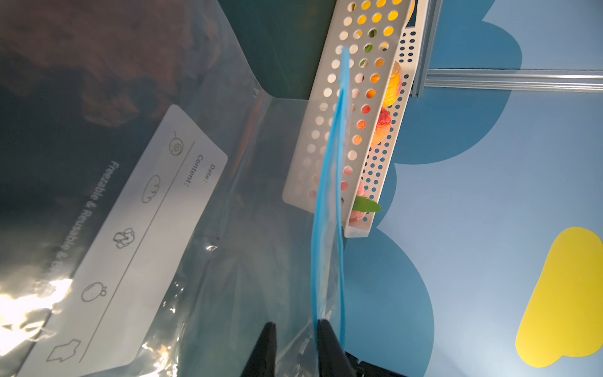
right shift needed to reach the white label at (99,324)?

No

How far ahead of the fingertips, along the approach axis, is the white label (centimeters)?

~0.6 cm

